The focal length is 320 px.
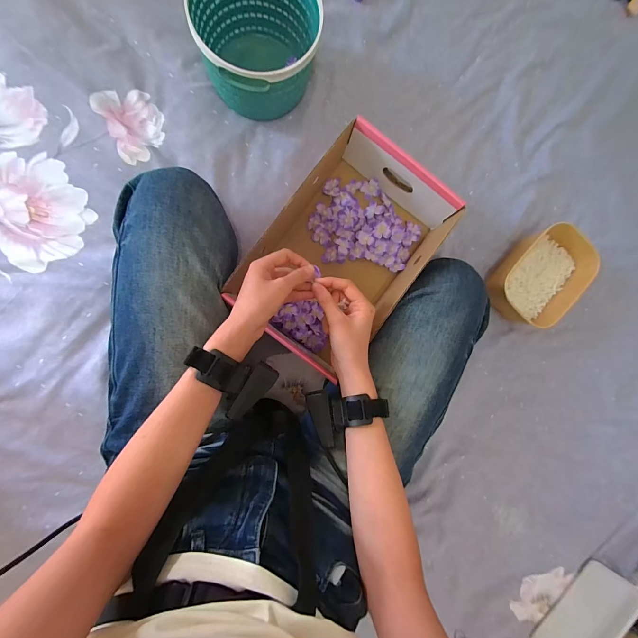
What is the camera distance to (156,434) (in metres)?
0.30

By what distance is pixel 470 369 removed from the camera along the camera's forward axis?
1.866 ft

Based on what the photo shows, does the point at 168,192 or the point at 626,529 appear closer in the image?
the point at 168,192

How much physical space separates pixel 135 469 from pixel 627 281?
2.696ft

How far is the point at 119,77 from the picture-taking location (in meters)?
0.50

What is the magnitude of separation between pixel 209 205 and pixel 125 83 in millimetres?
269

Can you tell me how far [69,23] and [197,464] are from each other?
66.3 centimetres

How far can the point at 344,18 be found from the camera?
0.53 m

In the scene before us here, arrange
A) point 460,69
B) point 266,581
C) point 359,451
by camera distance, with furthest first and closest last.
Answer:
point 460,69
point 359,451
point 266,581

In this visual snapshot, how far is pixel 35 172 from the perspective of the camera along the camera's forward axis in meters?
0.48

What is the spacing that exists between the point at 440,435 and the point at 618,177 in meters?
0.57

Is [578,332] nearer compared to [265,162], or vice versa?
[265,162]

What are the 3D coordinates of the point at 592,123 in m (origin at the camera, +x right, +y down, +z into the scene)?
(0.496, -0.356, 0.587)

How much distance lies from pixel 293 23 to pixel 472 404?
2.240ft

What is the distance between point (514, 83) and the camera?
0.57m

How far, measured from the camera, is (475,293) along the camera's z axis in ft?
1.53

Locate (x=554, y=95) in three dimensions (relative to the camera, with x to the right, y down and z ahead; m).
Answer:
(0.423, -0.400, 0.580)

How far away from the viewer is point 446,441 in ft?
1.81

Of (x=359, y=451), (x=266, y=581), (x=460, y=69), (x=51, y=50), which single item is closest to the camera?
(x=266, y=581)

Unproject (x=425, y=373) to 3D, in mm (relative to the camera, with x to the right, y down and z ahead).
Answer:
(141, 73, 428)

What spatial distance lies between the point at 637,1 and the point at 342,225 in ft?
2.26

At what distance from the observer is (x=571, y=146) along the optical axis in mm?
586

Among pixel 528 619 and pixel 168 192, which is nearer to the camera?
pixel 168 192
